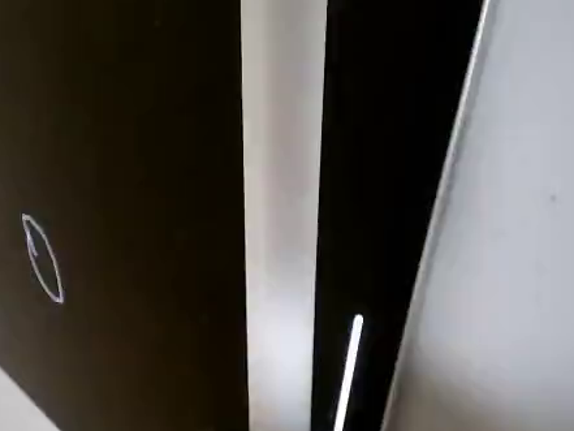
Which has the lower depth value, point x=452, y=349 or point x=93, y=258? -> point x=452, y=349
Work out how far point x=452, y=357 is from the camera's viewpoint. Roughly is fine. -> 78 mm
What's the range from the camera to point x=569, y=302? Roughly is fine. -> 67 mm
Find the depth of point x=516, y=245. Roughly is fine. -> 69 mm
Range to point x=486, y=150? Roughly is fine. -> 69 mm
Does the gap between the lens and point x=504, y=257 exceed 40 mm? -> yes
what is distance between point x=516, y=245 and point x=452, y=349
Roughly is fine. -> 20 mm
